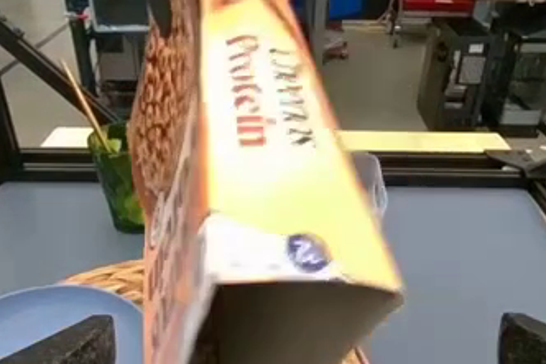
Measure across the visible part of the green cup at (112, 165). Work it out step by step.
Real span: about 12.6 cm
Opposite edges: (105, 126), (124, 231)
Apparent span = sqrt((124 - 105)^2 + (231 - 126)^2) = 107 px
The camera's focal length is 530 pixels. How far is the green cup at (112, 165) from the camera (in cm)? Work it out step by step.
Depth = focal length * real span / apparent span = 530 * 12.6 / 107 = 62.4 cm
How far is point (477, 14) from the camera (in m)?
2.813
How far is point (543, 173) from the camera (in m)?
0.697
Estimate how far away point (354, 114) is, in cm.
302.9
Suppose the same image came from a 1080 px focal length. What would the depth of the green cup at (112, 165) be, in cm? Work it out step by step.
Depth = focal length * real span / apparent span = 1080 * 12.6 / 107 = 127.2 cm
